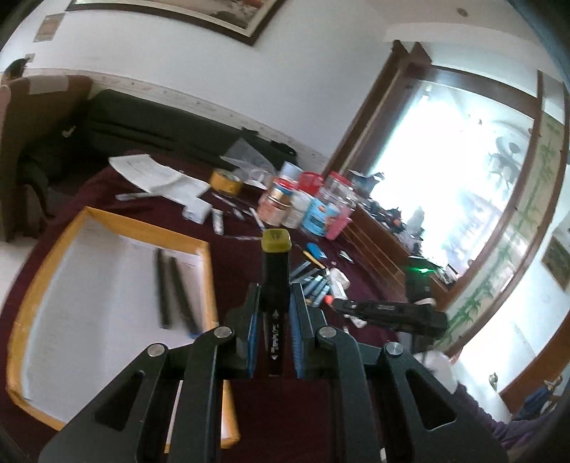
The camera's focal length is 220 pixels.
The yellow cap near 276,241 is at a depth of 0.106 m.
From the yellow cap near 276,241 to the yellow tape roll near 226,180 it is 0.611 m.
The distance between the lens and the shallow yellow-rimmed box lid near 107,296 is 0.216 m.
